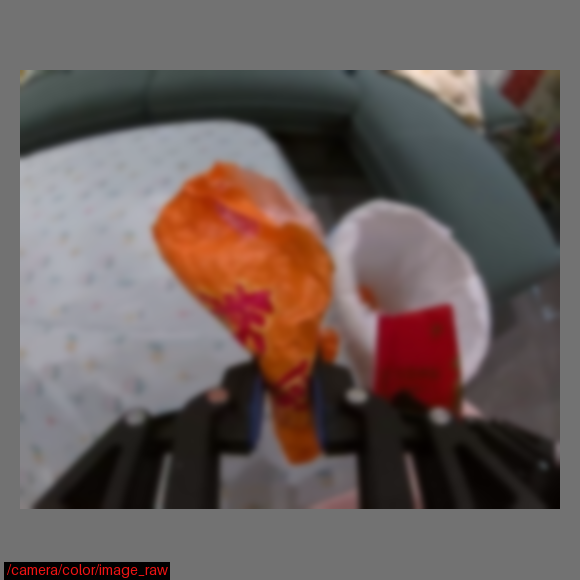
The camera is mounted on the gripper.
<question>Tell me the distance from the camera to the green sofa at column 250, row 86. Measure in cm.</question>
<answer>64.1cm</answer>
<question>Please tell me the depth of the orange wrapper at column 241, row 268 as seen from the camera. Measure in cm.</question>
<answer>9.0cm</answer>
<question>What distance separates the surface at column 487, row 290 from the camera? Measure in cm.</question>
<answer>50.6cm</answer>
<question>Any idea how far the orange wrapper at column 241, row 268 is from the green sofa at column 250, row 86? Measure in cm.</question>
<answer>81.4cm</answer>
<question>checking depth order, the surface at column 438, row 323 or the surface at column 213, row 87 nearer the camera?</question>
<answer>the surface at column 438, row 323</answer>
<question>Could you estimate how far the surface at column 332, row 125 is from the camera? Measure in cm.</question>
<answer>83.1cm</answer>
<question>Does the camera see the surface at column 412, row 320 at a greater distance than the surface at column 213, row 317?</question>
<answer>no</answer>
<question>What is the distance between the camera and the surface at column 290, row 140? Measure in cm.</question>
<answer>109.9cm</answer>
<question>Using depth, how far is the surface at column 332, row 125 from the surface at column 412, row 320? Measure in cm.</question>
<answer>91.1cm</answer>
